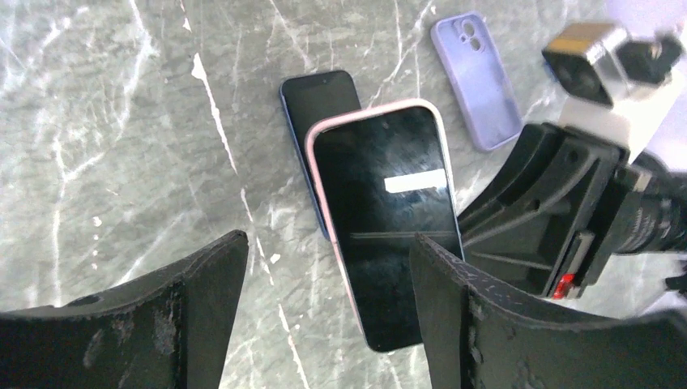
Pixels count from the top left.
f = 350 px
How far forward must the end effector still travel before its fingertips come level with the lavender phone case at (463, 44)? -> 30.4cm.
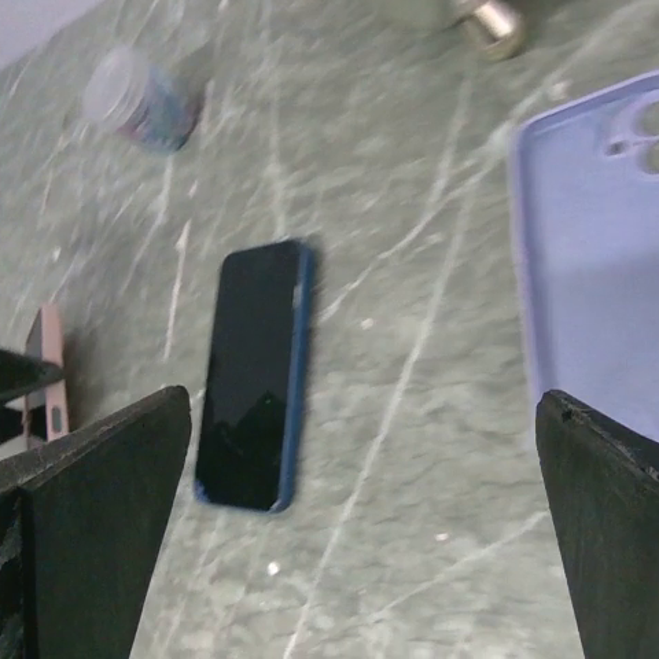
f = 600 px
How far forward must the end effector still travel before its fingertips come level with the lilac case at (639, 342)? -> 5.7cm.
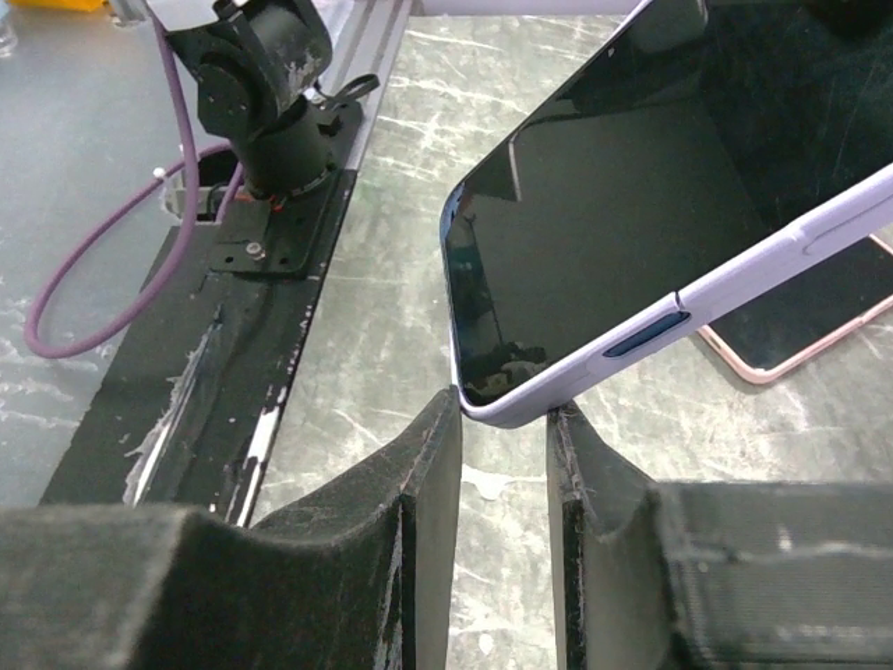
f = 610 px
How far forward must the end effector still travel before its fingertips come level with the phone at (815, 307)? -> 17.9cm.
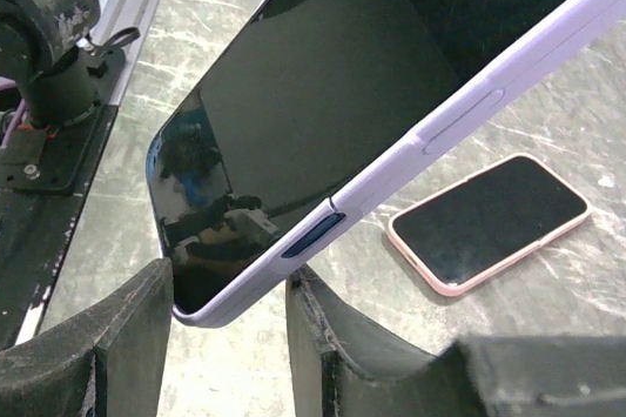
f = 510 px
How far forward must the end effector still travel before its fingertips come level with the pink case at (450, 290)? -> 10.3cm.
